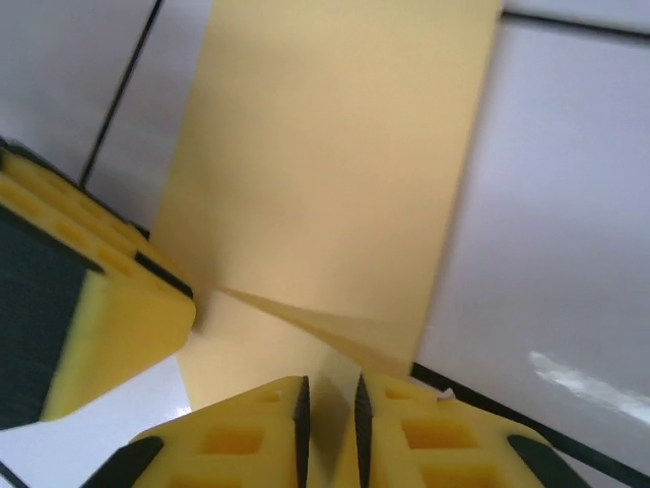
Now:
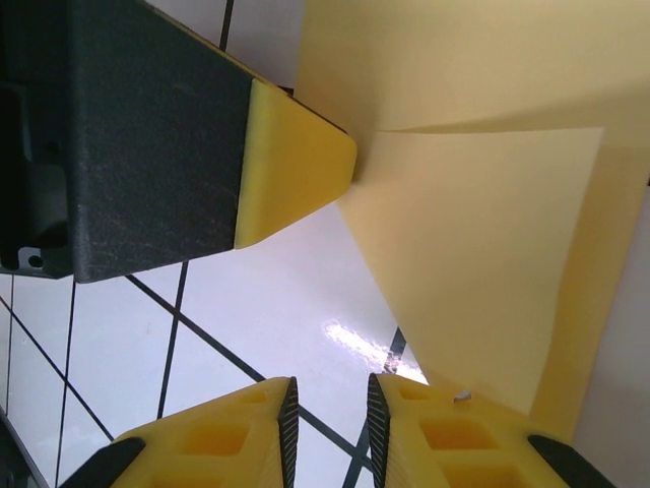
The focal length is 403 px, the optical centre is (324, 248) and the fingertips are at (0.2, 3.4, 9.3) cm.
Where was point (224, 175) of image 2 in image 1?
[42, 352]
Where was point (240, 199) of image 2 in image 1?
[54, 375]
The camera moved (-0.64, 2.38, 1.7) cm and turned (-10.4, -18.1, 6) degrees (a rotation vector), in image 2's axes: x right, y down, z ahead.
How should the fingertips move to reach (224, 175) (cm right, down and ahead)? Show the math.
In image 1: (42, 352)
Lens distortion: small
Without the rotation = (42, 352) rotated by (10.4, 18.1, -6) degrees = (213, 285)
Shift in y = 285 - 175 = 110 px
Pixels from centre = 285 - 248 = 37 px
Depth = (focal length * move down - pixels from centre * move ahead) / shift = (403 * 2.38 - 37 * 1.7) / 110 = (959.14 - 62.9) / 110 = 896.24 / 110 = 8.1 cm
Right of the camera = (x - centre x) * depth / focal length = (224 - 324) * 8.1 / 403 = -2.0 cm
Down from the camera = (y - centre y) * depth / focal length = (175 - 248) * 8.1 / 403 = -1.5 cm
Offset = (right, down, depth) - fingertips = (-2.0, -1.5, 8.1) - (0.2, 3.4, 9.3) = (-2.2, -4.9, -1.2) cm
Between the fingers? no
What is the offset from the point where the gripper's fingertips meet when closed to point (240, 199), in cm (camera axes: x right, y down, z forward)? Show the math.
In image 1: (54, 375)
Lens distortion: small
Without the rotation = (54, 375) rotated by (10.4, 18.1, -6) degrees = (225, 303)
Shift in y = 303 - 199 = 104 px
Pixels from centre = 303 - 248 = 55 px
Depth = (focal length * move down - pixels from centre * move ahead) / shift = (403 * 2.38 - 55 * 1.7) / 104 = (959.14 - 93.5) / 104 = 865.64 / 104 = 8.3 cm
Right of the camera = (x - centre x) * depth / focal length = (240 - 324) * 8.3 / 403 = -1.7 cm
Down from the camera = (y - centre y) * depth / focal length = (199 - 248) * 8.3 / 403 = -1.0 cm
Offset = (right, down, depth) - fingertips = (-1.7, -1.0, 8.3) - (0.2, 3.4, 9.3) = (-1.9, -4.4, -1.0) cm
Between the fingers? no
